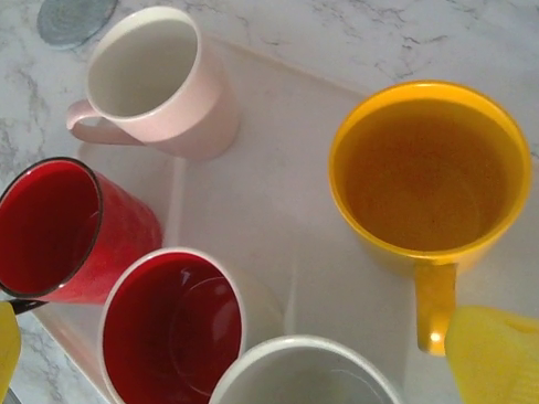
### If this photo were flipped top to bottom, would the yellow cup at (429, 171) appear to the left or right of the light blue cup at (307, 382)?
Right

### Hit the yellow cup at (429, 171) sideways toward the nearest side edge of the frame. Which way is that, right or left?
Right

